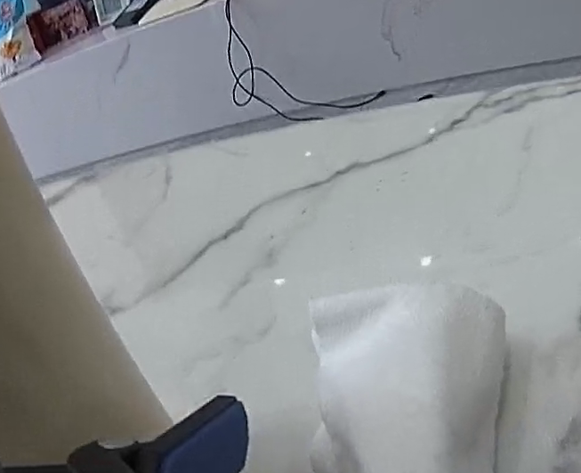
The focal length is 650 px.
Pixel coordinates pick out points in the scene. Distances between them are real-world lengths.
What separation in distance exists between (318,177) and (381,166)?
0.039 m

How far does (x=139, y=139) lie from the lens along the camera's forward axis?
67.89 inches

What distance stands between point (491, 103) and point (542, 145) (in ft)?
0.221

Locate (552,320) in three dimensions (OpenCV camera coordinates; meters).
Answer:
(0.099, 0.032, 0.241)

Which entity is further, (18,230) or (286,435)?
(286,435)

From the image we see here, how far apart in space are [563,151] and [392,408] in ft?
0.656

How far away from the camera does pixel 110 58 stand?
1602 millimetres

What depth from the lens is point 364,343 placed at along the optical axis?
217 mm

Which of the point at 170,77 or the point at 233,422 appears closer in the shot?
the point at 233,422

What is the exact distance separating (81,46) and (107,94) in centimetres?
16.3

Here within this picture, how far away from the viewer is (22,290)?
0.162m

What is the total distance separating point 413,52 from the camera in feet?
4.619

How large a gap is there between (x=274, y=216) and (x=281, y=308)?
0.083m

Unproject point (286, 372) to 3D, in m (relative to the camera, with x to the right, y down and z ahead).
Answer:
(-0.002, 0.056, 0.275)

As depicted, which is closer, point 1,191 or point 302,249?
point 1,191

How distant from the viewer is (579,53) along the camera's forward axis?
129.5 centimetres

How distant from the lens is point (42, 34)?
186.8cm

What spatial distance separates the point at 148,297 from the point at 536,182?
0.706 ft

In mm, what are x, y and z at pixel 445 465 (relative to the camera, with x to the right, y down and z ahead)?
(41, 63, 173)

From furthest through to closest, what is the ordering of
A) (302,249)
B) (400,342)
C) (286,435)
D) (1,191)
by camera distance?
(302,249)
(286,435)
(400,342)
(1,191)

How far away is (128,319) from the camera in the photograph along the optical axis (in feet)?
1.160

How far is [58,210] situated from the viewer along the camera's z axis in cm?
51.7

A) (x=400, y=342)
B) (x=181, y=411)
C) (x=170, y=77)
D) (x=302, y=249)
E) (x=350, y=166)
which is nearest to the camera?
(x=400, y=342)
